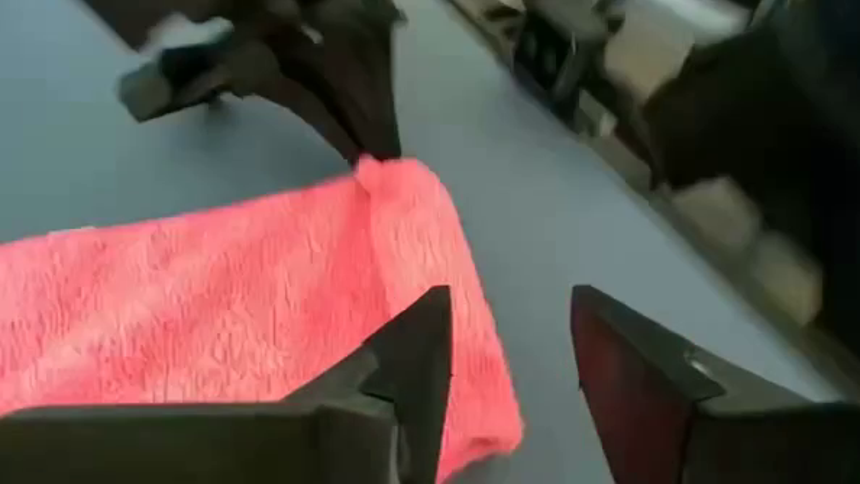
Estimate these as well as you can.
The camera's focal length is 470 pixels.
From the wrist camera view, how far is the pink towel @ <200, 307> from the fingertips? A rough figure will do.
~14 cm
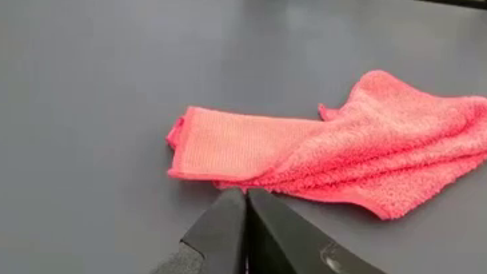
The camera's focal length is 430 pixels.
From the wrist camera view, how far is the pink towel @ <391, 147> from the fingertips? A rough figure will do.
~24 cm
